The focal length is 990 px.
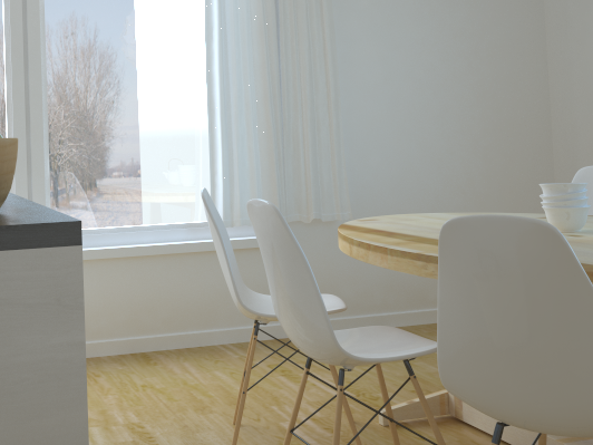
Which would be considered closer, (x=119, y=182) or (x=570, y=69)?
(x=119, y=182)

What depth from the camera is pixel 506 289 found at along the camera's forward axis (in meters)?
2.07

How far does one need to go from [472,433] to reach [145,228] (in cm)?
216

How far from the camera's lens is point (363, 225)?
382 cm

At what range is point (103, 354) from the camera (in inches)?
200

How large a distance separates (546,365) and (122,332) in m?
3.35

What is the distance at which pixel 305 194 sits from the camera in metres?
5.34

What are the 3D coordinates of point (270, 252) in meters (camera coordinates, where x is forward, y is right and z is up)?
(2.82, -0.08, -0.08)

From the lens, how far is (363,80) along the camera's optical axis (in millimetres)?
5540

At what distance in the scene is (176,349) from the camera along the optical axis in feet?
17.1

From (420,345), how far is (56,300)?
5.10 ft

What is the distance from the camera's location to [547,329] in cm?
206

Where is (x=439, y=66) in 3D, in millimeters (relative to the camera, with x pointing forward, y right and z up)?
(5712, 821, 895)

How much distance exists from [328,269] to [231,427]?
1828 mm

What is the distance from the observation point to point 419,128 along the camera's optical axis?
5.69m

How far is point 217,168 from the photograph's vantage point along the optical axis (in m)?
5.19

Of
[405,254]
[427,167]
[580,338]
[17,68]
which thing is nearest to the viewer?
[580,338]

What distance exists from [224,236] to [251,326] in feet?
5.61

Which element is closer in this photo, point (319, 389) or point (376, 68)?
point (319, 389)

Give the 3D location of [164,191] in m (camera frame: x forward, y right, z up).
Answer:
(5.25, -0.70, 0.16)

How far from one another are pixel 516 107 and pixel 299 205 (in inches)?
59.6

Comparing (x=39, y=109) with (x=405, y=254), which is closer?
(x=405, y=254)

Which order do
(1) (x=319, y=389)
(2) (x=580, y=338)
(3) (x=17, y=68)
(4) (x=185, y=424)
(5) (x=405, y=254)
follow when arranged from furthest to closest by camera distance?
1. (3) (x=17, y=68)
2. (1) (x=319, y=389)
3. (4) (x=185, y=424)
4. (5) (x=405, y=254)
5. (2) (x=580, y=338)
